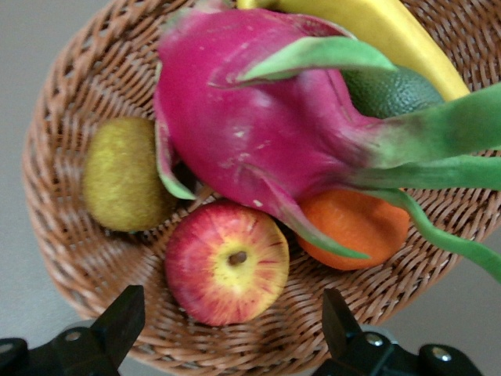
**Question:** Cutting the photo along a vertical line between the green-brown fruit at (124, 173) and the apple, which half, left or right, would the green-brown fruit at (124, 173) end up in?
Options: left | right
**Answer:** left

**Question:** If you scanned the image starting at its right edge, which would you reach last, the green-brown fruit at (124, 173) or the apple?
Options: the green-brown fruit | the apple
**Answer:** the green-brown fruit

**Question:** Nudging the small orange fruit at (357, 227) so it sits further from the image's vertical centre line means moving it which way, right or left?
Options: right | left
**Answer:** right

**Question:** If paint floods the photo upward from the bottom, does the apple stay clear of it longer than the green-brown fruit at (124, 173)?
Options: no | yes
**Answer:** no

